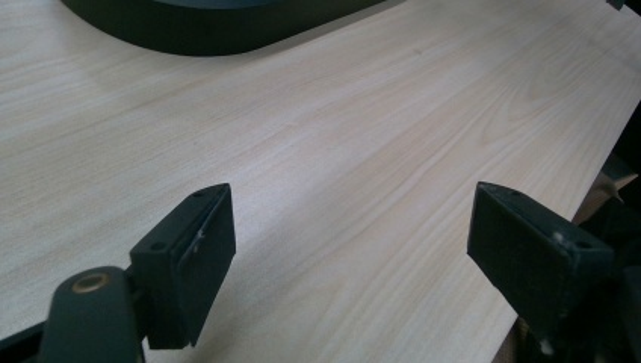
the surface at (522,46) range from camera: 11.5 inches
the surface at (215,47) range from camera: 6.8 inches
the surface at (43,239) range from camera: 4.6 inches
